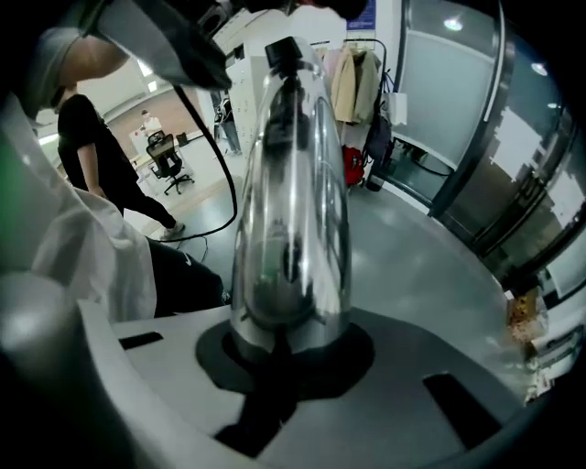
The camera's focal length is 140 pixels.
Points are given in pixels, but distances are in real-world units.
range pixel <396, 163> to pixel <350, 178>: 0.80 meters
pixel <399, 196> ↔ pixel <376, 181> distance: 0.36 meters
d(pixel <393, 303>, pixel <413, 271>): 0.38 meters
